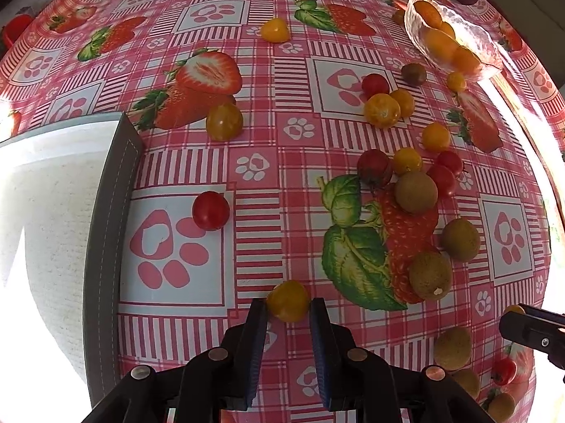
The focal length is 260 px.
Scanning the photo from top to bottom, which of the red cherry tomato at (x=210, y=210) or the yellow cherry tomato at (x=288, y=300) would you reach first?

the red cherry tomato

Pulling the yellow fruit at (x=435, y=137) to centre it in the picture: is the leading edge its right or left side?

left

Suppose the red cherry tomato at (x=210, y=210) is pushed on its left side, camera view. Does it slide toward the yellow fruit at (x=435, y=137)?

yes

